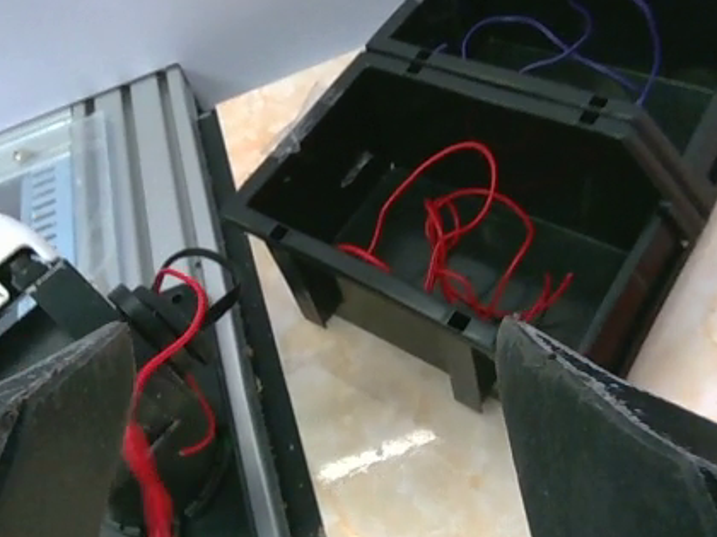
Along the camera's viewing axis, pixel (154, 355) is 21.4cm out.
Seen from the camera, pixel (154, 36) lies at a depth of 48.0cm.
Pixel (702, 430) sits 9.1cm from the camera.
